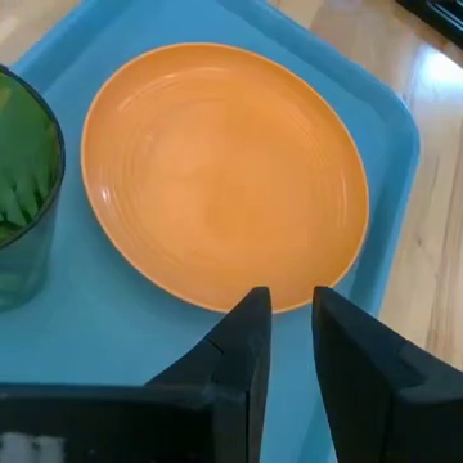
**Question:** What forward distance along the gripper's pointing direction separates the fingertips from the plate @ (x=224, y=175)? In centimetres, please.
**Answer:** 26.7

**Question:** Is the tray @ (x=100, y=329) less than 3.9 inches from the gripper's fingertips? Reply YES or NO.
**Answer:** NO.

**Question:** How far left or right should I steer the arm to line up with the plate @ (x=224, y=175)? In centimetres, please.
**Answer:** left: 3.3

